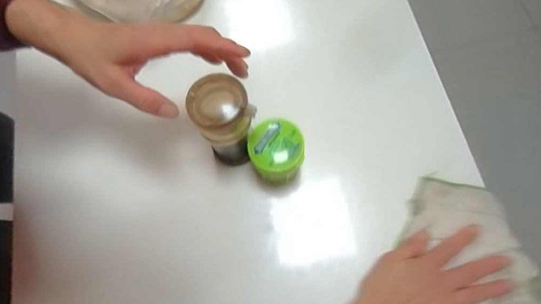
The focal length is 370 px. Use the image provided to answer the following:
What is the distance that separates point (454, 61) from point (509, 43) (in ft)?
0.78

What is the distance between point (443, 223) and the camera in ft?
1.46

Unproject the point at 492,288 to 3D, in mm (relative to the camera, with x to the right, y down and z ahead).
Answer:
(252, 155, 411)

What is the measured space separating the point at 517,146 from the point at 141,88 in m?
1.68

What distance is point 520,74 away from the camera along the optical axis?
1522 millimetres

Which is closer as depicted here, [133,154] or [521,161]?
[133,154]

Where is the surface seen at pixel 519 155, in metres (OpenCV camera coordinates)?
(1.051, 0.013, 1.524)

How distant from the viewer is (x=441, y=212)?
448mm

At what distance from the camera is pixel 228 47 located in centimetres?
31.6

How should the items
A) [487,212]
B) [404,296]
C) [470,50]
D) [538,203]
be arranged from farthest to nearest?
[470,50], [538,203], [487,212], [404,296]

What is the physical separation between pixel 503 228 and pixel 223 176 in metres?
0.35

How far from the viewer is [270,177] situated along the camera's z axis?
1.502ft

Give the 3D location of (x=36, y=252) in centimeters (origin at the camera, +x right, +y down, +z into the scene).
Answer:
(-30.2, 12.9, 47.8)

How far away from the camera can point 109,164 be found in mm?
518

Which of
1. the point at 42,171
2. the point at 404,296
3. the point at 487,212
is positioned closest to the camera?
the point at 404,296

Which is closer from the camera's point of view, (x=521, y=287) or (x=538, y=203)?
(x=521, y=287)

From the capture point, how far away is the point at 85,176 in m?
0.51

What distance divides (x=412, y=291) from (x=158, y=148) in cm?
36.6

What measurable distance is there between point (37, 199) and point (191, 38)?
355mm

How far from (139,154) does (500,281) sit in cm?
48.0

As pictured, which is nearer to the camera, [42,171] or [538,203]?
[42,171]

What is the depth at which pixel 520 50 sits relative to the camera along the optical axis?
1.51m

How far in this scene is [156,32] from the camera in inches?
12.31
